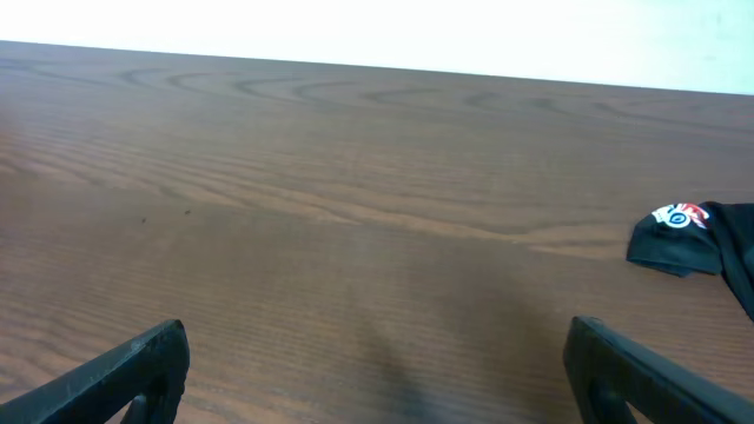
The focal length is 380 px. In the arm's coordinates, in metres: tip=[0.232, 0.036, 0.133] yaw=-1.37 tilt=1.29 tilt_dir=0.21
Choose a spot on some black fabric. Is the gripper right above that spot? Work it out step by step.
Black fabric: pixel (692, 237)
Going straight down, the gripper lands: below the image
Error right in the image ≈ 0.239 m
Error up in the image ≈ 0.162 m
Image right, in the arm's axes = (cos(yaw), sin(yaw)) = (cos(-1.37), sin(-1.37)) = (0.199, -0.980)
Image up, in the arm's axes = (-sin(yaw), cos(yaw)) = (0.980, 0.199)
Move = error right × image right + error up × image up = 0.239 × (0.199, -0.980) + 0.162 × (0.980, 0.199) = (0.206, -0.202) m
New position = tip + move = (0.232, 0.036) + (0.206, -0.202) = (0.438, -0.166) m
Length of the move = √(0.206² + (-0.202)²) = 0.289 m
Lined up (within 0.02 m)? 0.289 ≥ 0.02, so no
